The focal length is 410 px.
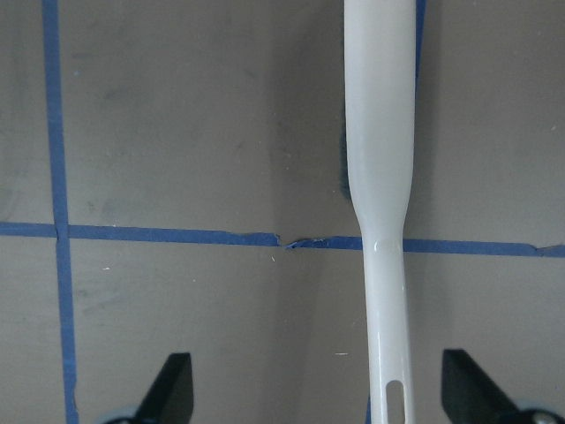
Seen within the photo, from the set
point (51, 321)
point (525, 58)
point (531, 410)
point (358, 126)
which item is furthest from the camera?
point (51, 321)

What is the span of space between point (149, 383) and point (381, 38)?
296 millimetres

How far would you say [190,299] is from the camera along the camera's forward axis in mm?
305

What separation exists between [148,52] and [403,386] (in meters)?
0.260

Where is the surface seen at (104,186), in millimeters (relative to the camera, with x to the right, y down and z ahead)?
(-128, -16, 285)

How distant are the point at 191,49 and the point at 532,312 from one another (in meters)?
0.317

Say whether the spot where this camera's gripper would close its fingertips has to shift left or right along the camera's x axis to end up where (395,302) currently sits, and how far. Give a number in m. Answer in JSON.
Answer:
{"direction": "right", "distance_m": 0.050}

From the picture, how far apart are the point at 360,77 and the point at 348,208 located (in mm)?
101

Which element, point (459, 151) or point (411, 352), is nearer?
point (459, 151)

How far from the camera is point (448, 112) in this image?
0.281 metres

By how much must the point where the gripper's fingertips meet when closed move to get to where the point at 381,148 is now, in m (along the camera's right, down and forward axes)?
(0.042, -0.094, 0.070)

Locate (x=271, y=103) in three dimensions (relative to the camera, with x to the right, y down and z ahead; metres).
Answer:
(-0.011, -0.071, 0.277)

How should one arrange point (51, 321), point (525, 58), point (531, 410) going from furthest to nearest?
point (51, 321) → point (525, 58) → point (531, 410)

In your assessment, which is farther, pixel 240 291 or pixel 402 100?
pixel 240 291

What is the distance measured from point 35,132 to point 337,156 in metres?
0.207

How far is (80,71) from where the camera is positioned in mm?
268

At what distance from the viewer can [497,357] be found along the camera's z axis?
0.323 meters

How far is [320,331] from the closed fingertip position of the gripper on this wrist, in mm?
159

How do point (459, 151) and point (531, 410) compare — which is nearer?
point (531, 410)

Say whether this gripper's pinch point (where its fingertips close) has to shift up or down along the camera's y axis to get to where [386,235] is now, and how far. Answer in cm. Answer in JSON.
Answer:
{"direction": "up", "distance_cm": 4.5}

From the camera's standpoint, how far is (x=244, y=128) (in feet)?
0.917

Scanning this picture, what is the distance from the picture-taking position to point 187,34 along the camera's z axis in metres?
0.266

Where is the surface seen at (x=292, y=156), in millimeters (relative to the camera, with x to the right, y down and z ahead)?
(3, -37, 285)

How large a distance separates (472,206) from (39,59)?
1.028 ft

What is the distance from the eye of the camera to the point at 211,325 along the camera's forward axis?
31.0 cm

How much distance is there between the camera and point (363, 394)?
0.327m

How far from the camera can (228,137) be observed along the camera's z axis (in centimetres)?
28.1
